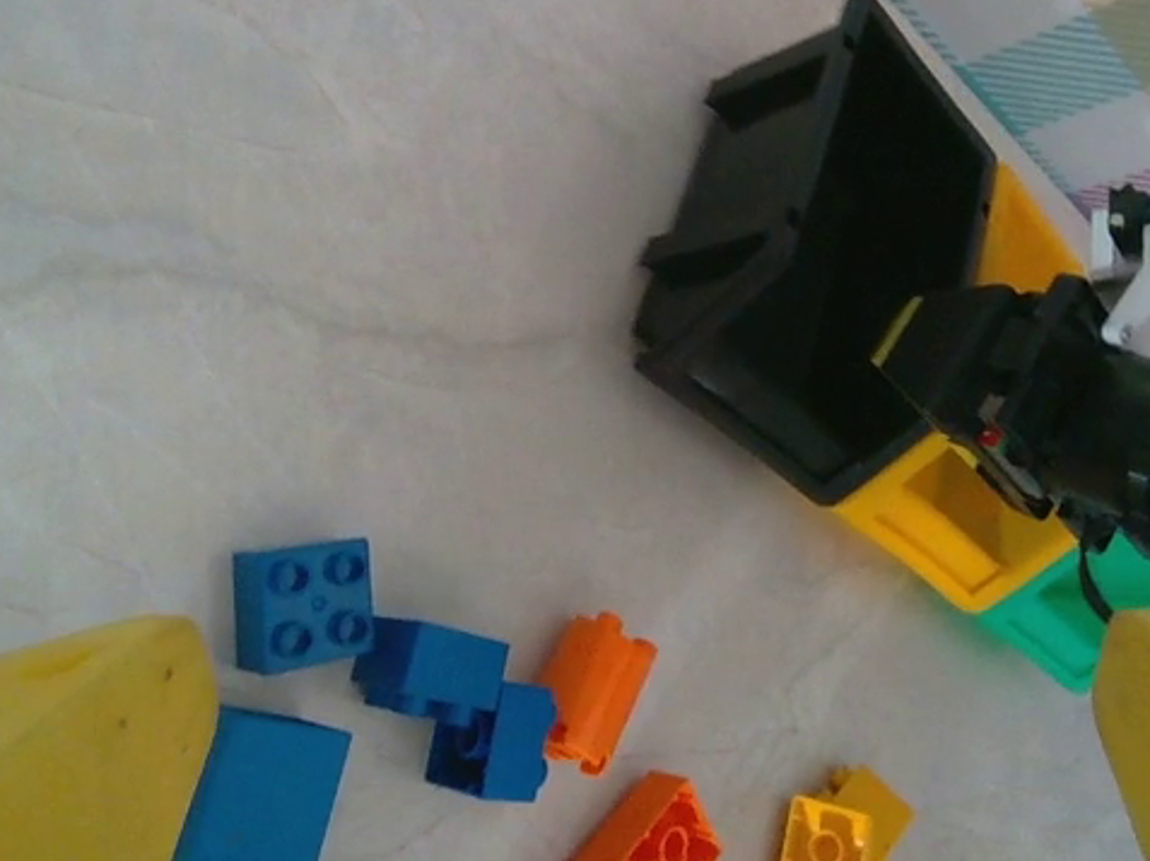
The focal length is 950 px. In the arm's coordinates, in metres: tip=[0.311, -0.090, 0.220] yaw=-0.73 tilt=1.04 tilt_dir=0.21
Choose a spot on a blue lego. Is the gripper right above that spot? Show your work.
Blue lego: at (302, 601)
Where the gripper would land: (64, 635)
Error right in the image ≈ 0.051 m
Error up in the image ≈ 0.008 m
Image right, in the arm's axes = (cos(yaw), sin(yaw)) = (cos(-0.73), sin(-0.73)) = (0.745, -0.667)
Image up, in the arm's axes = (-sin(yaw), cos(yaw)) = (0.667, 0.745)
Move = error right × image right + error up × image up = 0.051 × (0.745, -0.667) + 0.008 × (0.667, 0.745) = (0.043, -0.028) m
New position = tip + move = (0.311, -0.090) + (0.043, -0.028) = (0.354, -0.118) m
Length of the move = √(0.043² + (-0.028)²) = 0.051 m
Lined up (within 0.02 m)? 0.051 ≥ 0.02, so no
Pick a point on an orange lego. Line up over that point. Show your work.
Orange lego: at (594, 688)
Where the gripper would land: (64, 635)
Error right in the image ≈ 0.145 m
Error up in the image ≈ -0.018 m
Image right, in the arm's axes = (cos(yaw), sin(yaw)) = (cos(-0.73), sin(-0.73)) = (0.745, -0.667)
Image up, in the arm's axes = (-sin(yaw), cos(yaw)) = (0.667, 0.745)
Move = error right × image right + error up × image up = 0.145 × (0.745, -0.667) + (-0.018) × (0.667, 0.745) = (0.096, -0.110) m
New position = tip + move = (0.311, -0.090) + (0.096, -0.110) = (0.407, -0.200) m
Length of the move = √(0.096² + (-0.110)²) = 0.146 m
Lined up already (within 0.02 m)? 0.146 ≥ 0.02, so no
